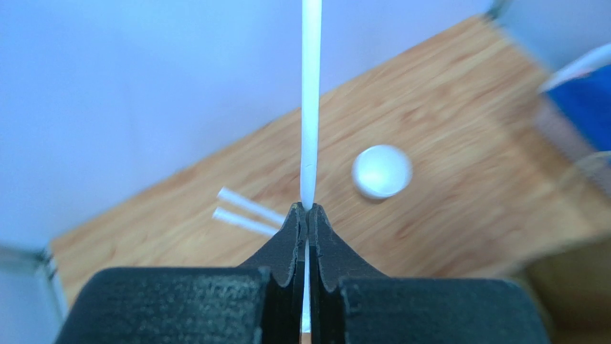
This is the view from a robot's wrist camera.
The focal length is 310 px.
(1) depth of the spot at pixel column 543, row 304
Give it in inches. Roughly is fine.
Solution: Roughly 20 in.
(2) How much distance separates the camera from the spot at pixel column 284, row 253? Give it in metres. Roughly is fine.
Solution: Roughly 0.09 m.
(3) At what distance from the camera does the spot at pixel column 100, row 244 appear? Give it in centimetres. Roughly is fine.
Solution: Roughly 57 cm.
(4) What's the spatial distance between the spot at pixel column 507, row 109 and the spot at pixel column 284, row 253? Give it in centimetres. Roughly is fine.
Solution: Roughly 76 cm.
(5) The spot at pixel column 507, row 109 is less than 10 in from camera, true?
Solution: No.
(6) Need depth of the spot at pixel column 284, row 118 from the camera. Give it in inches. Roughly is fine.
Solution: Roughly 27 in.
